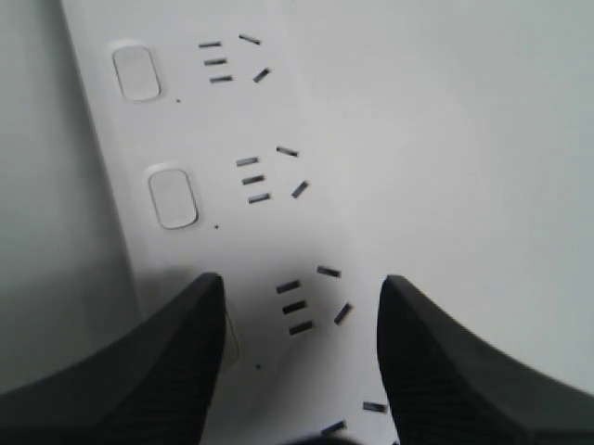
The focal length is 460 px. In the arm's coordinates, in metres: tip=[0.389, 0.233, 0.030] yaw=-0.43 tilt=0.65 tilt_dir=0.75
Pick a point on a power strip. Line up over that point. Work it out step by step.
Power strip: at (233, 242)
Spot straight below the gripper: (283, 329)
Gap right in the image ≈ -0.016 m
Gap up in the image ≈ 0.026 m
Image right, in the arm's axes = (cos(yaw), sin(yaw)) = (cos(-0.43), sin(-0.43)) = (0.909, -0.417)
Image up, in the arm's axes = (-sin(yaw), cos(yaw)) = (0.417, 0.909)
Move = gap right × image right + gap up × image up = -0.016 × (0.909, -0.417) + 0.026 × (0.417, 0.909) = (-0.004, 0.030) m
Target = tip + move = (0.389, 0.233) + (-0.004, 0.030) = (0.385, 0.263) m
Length of the move = √((-0.004)² + 0.030²) = 0.030 m
Lined up to begin with (within 0.02 m)? 0.030 ≥ 0.02, so no
